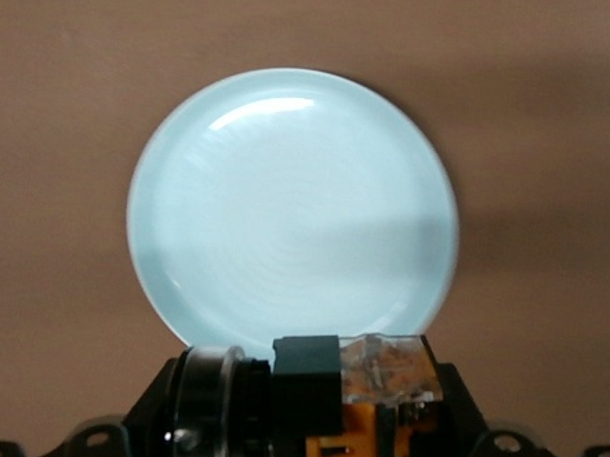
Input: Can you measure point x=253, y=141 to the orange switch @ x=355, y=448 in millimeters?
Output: 211 mm
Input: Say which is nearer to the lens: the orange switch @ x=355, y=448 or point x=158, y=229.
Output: the orange switch @ x=355, y=448
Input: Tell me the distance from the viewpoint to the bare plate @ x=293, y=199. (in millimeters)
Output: 310 mm
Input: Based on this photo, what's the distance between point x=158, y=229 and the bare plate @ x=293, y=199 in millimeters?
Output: 82 mm
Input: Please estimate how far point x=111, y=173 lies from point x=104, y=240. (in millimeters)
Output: 43 mm
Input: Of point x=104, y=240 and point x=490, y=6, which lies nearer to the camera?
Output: point x=490, y=6
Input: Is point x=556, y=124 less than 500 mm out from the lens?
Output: yes
